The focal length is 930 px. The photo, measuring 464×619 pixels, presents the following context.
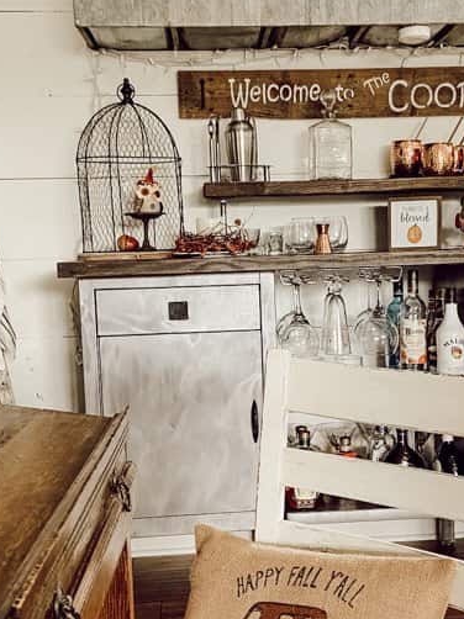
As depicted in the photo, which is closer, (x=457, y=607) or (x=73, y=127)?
(x=457, y=607)

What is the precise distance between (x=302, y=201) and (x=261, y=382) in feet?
2.57

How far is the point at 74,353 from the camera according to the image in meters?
3.31

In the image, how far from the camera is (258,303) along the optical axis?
111 inches

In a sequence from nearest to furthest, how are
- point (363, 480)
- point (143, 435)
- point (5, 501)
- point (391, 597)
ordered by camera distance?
point (5, 501) → point (391, 597) → point (363, 480) → point (143, 435)

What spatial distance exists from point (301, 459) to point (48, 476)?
17.6 inches

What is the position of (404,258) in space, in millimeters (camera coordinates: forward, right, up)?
(2826, 526, 156)

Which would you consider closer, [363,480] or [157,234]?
[363,480]

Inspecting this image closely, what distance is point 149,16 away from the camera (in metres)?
2.89

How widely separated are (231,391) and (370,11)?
49.7 inches

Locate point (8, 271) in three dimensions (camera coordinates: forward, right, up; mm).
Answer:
(3282, -771, 128)

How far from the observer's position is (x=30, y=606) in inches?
25.1

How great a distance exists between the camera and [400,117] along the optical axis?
10.9 ft

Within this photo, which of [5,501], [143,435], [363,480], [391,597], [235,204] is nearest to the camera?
[5,501]

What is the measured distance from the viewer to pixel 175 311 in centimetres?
279

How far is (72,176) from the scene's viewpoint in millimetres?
3279

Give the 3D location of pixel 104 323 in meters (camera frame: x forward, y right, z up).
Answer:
(2.78, -0.38, -0.04)

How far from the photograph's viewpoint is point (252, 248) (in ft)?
10.4

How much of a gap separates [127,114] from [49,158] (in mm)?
308

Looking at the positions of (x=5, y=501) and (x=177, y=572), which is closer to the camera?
(x=5, y=501)

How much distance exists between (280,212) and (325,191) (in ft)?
0.75

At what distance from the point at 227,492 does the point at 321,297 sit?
830mm

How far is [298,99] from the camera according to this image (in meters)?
3.29
